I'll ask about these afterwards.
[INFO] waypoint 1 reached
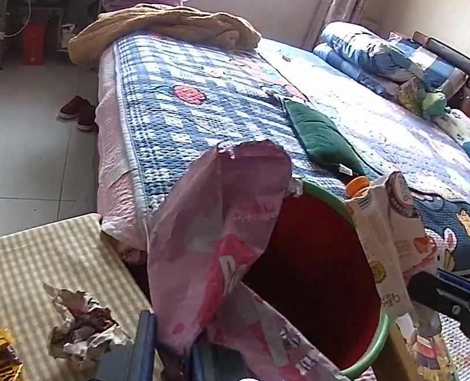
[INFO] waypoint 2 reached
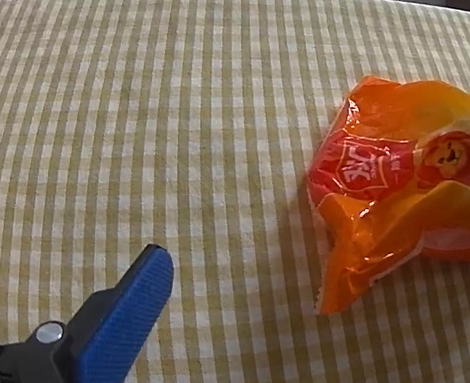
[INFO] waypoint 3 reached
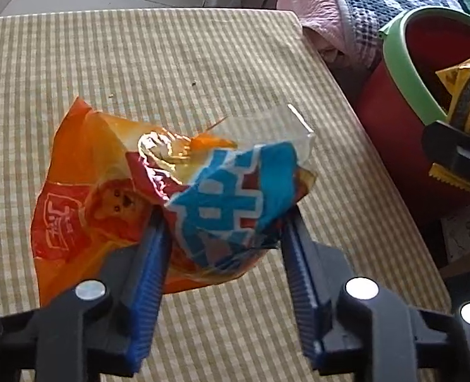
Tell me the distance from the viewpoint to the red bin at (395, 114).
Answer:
0.38 metres.
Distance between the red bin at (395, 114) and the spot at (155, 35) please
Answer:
0.27 metres.
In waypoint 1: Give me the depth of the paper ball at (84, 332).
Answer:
0.28 metres.
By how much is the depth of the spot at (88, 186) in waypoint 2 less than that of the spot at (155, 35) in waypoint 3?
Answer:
0.23 metres.
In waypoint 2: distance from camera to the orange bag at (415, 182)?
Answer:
0.14 metres.
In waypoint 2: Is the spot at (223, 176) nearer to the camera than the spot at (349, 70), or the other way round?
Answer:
The spot at (223, 176).
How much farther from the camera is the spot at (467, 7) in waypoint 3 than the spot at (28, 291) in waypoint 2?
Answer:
0.53 metres.
